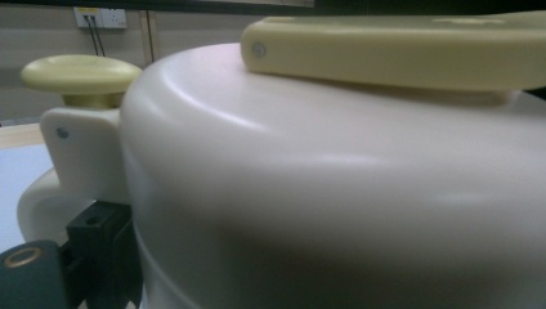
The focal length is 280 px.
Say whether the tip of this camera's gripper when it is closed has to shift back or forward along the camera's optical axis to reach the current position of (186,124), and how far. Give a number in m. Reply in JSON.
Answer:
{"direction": "back", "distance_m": 0.059}

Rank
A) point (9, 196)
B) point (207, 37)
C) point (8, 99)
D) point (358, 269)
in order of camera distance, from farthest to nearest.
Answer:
point (207, 37) → point (8, 99) → point (9, 196) → point (358, 269)

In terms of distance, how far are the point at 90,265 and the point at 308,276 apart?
0.055 meters

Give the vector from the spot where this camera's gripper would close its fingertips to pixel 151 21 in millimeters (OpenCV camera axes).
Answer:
(-538, -587, 1090)

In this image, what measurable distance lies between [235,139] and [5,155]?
30.8 centimetres

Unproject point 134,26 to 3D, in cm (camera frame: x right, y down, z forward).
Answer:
(-58.7, -54.3, 117.4)

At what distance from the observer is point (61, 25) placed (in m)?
1.029

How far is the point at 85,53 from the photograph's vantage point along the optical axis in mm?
1115

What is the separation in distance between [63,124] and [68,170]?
0.013 metres

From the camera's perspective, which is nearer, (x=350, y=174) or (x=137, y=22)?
(x=350, y=174)

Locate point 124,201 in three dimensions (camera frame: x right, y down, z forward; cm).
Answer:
(-4.0, 1.3, 7.5)

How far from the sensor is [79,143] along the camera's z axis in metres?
0.072

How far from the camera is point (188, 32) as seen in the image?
4.334 feet

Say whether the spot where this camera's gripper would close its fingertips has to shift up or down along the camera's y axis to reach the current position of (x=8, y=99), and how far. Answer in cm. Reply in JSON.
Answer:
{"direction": "up", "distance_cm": 21.6}

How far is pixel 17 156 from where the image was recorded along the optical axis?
0.823ft

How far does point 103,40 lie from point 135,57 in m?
0.136

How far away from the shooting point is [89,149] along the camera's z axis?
7.2 centimetres

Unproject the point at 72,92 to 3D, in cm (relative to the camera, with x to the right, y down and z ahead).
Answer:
(-5.1, -1.6, 7.1)

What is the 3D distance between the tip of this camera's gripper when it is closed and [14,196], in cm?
23.0

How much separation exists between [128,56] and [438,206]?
1.417 meters

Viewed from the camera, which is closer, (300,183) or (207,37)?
(300,183)

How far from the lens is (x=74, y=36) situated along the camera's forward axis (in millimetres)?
1067

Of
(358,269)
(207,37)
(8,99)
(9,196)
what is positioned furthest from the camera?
(207,37)

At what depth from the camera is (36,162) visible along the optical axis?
0.246 metres

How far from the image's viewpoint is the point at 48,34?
102.0 centimetres

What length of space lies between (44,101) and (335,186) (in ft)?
4.721
